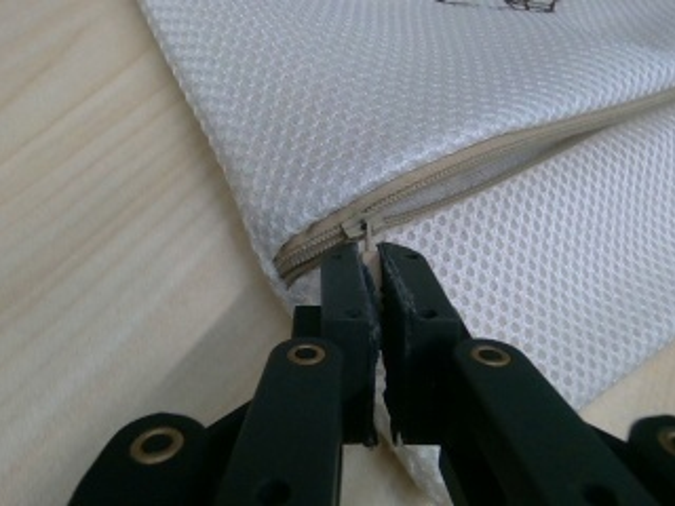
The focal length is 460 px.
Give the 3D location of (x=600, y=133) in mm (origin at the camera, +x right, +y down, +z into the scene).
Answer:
(92, -42, 161)

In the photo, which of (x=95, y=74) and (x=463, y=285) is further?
(x=95, y=74)

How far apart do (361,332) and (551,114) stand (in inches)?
3.59

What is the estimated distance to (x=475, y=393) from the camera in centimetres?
6.2

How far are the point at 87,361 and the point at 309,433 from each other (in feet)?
0.256

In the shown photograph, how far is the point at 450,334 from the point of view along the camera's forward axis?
7.5 cm

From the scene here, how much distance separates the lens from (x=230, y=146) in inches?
4.46

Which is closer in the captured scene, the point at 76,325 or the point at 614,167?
the point at 76,325

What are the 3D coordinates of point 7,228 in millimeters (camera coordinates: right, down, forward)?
(-86, -6, 117)

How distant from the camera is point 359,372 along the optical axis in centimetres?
7.4

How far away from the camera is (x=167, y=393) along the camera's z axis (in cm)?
10.9

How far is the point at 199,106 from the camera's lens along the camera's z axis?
0.128m

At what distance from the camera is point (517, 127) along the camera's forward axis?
4.73 inches

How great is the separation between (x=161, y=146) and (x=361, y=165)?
2.77 inches

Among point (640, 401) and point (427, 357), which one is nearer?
point (427, 357)

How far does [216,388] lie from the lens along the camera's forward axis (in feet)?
0.366

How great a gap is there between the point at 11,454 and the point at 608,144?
0.196m

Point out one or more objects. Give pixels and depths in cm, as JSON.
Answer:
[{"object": "beige zipper", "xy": [515, 144], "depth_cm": 12.5}]
